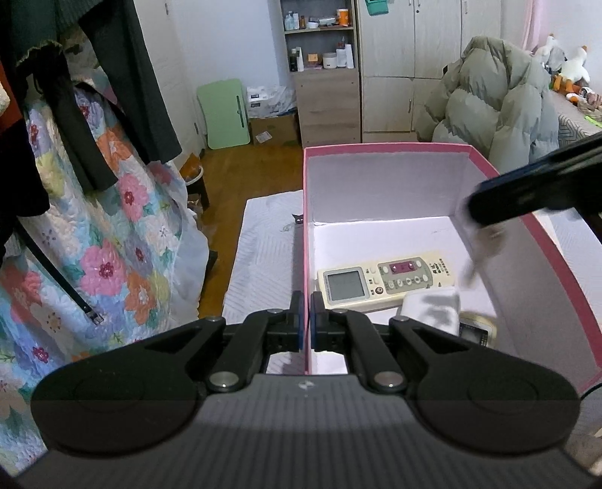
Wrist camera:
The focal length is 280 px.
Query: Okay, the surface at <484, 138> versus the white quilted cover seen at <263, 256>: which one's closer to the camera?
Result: The white quilted cover seen at <263, 256>
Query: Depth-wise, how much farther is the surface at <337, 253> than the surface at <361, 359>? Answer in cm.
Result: About 25.5 cm
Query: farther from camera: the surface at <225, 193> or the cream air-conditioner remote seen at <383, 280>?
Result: The surface at <225, 193>
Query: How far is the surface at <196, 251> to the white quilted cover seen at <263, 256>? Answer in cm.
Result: About 87.6 cm
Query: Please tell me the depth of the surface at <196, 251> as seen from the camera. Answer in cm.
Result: About 110.6 cm
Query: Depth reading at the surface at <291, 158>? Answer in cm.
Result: About 200.7 cm
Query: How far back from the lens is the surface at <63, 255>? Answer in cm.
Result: About 48.1 cm
